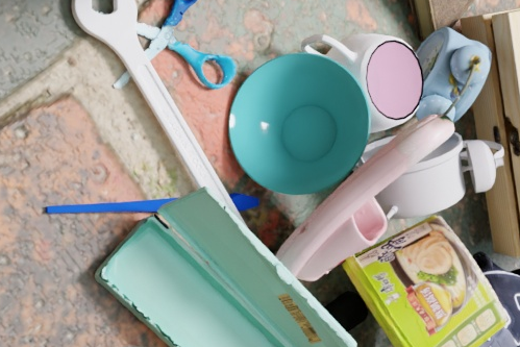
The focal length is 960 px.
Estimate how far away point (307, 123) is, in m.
0.801
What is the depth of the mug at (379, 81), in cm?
85.7
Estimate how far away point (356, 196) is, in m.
0.761
